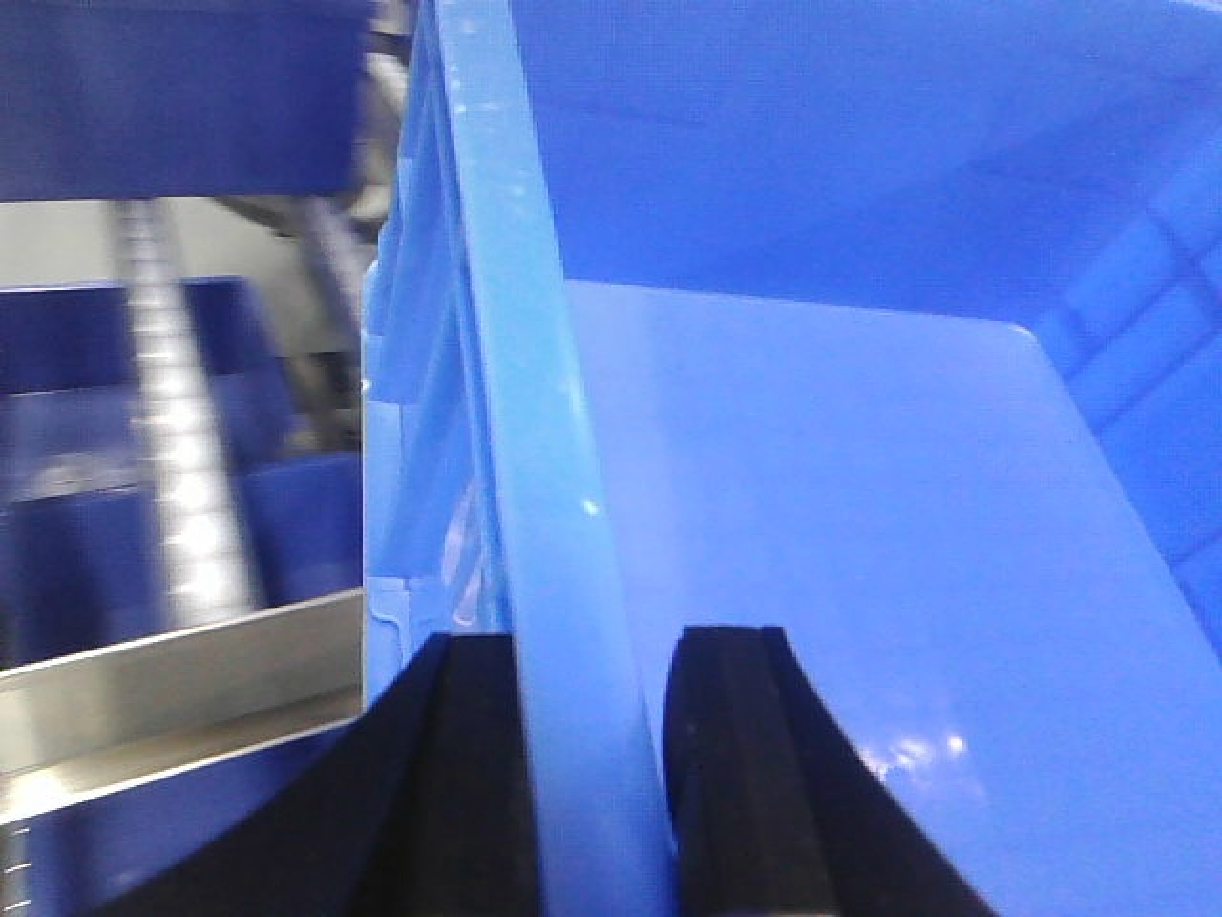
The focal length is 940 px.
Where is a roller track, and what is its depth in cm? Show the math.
Position in the image: (176, 438)
Edges: (139, 417), (214, 406)
Apparent span = √((214 − 139)² + (417 − 406)²) = 76 px
Real span ≈ 4.5 cm
Distance from the camera = focal length × real span / apparent span = 940 × 4.5 / 76 = 55.7 cm
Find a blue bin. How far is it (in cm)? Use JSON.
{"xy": [821, 497], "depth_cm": 34.9}
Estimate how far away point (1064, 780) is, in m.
0.310
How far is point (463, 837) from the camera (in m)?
0.078
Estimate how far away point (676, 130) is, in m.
0.306
